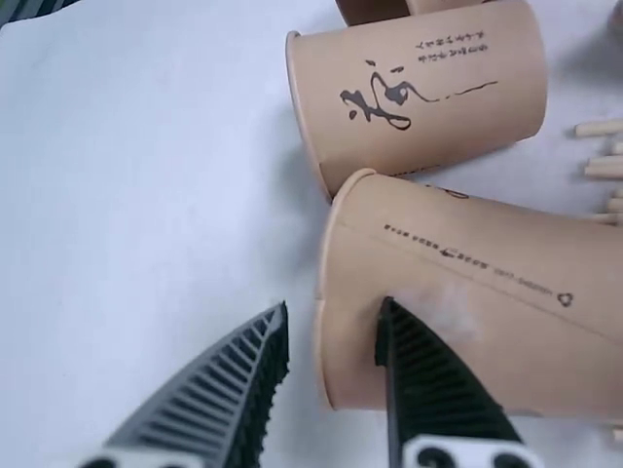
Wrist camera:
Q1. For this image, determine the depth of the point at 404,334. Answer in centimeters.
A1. 10.3

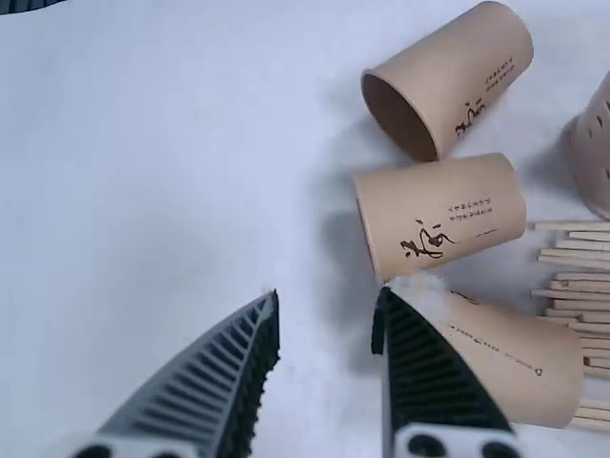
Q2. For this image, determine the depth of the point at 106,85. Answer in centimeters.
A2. 41.1

